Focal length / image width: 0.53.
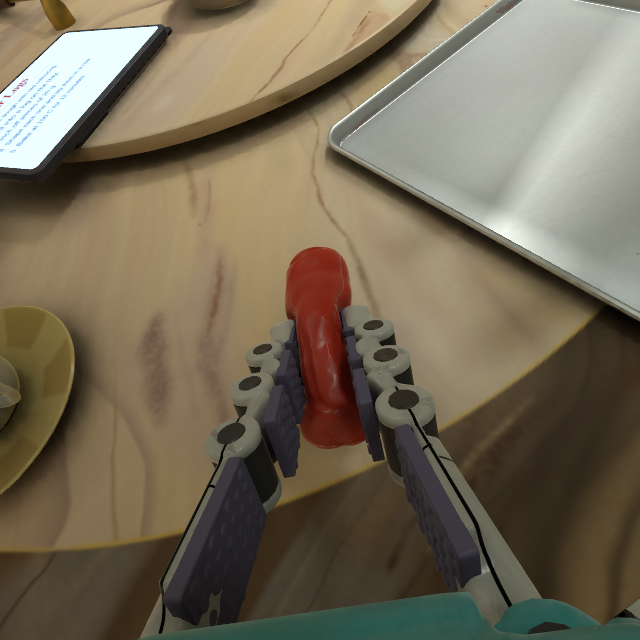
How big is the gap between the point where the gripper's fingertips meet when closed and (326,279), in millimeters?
36

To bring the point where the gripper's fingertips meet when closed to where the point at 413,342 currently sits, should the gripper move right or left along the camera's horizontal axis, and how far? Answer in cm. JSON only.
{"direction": "right", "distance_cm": 5.7}

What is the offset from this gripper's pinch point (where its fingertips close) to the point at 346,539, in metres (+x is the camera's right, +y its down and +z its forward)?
(0.012, 0.097, 0.030)

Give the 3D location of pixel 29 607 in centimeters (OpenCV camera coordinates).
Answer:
(-15.6, 15.5, 19.1)

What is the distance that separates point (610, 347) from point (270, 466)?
0.20m

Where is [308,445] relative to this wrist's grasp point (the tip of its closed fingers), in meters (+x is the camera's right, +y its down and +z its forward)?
(-0.008, 0.058, 0.055)

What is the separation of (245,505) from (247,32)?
1.540 ft

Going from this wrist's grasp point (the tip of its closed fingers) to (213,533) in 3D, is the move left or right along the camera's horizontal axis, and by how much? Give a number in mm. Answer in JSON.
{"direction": "left", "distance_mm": 23}

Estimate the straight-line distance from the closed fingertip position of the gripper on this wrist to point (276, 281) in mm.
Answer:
125

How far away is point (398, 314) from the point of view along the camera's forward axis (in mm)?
232

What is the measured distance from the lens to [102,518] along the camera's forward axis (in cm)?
20.5

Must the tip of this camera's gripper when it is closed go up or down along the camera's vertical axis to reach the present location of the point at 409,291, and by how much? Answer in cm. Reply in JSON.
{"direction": "up", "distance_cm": 3.3}

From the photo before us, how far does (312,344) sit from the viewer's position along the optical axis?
0.14m

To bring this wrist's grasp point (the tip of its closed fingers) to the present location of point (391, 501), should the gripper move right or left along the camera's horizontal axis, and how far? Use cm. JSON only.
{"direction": "right", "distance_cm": 3.5}

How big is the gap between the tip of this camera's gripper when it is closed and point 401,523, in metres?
0.10

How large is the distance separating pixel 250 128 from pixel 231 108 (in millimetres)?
36

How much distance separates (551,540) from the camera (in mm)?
164

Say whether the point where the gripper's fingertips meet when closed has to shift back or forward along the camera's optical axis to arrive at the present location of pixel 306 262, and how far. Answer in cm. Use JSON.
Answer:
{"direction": "forward", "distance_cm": 2.9}

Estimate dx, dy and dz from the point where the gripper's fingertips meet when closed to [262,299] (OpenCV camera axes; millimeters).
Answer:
(-43, -29, 108)

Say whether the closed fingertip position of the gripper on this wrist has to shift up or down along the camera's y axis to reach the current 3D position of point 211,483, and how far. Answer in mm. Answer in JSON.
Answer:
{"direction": "down", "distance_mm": 23}
